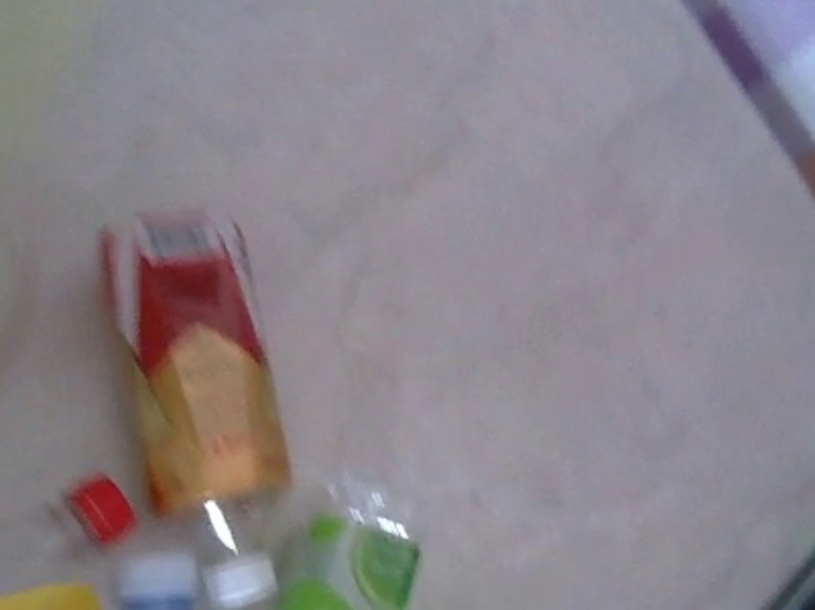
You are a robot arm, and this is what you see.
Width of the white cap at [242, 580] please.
Approximately 0.029 meters.
